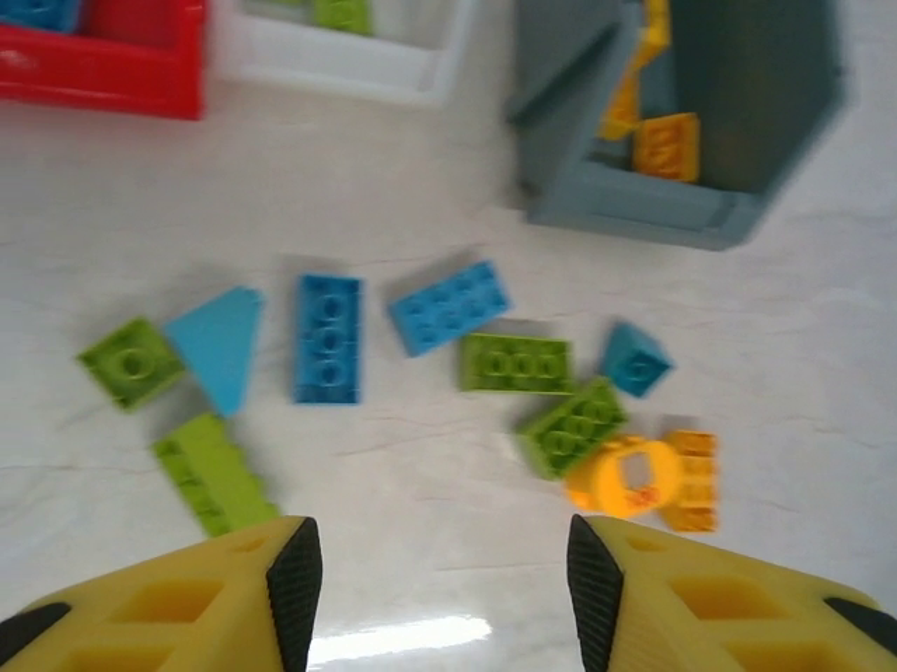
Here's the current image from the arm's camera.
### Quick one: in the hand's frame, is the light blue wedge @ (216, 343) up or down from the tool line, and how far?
Down 3.5 cm.

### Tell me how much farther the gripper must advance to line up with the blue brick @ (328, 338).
Roughly 17.5 cm.

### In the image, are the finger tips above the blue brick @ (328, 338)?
No.

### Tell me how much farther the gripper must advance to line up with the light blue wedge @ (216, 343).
Roughly 14.6 cm.

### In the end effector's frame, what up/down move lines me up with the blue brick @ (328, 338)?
Down 4.6 cm.

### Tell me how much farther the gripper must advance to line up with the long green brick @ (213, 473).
Roughly 11.6 cm.

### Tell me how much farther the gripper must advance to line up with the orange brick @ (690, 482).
Roughly 20.0 cm.

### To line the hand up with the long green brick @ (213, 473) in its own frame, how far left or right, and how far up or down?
Left 9.7 cm, down 8.2 cm.

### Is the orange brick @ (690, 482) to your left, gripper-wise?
No.

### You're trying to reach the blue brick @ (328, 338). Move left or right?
Left.

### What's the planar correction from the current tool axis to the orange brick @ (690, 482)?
Right 15.7 cm, down 16.0 cm.

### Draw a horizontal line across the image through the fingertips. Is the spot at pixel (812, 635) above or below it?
Below.

